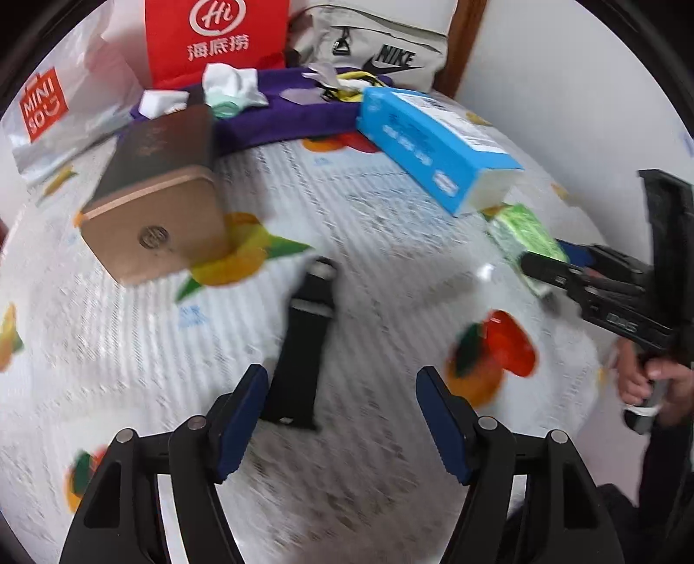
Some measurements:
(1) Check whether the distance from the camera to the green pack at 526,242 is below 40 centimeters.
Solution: Yes
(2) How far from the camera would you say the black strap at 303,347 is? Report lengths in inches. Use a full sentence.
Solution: Along the camera's viewing axis, the black strap at 303,347 is 5.1 inches out.
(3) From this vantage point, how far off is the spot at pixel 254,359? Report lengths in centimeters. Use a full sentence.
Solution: The spot at pixel 254,359 has a depth from the camera of 12.3 centimeters.
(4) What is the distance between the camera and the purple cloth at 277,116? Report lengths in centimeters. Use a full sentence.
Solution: The camera is separated from the purple cloth at 277,116 by 19.6 centimeters.
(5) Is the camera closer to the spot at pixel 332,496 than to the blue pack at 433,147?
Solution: Yes
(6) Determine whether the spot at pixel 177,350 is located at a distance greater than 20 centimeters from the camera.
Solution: No
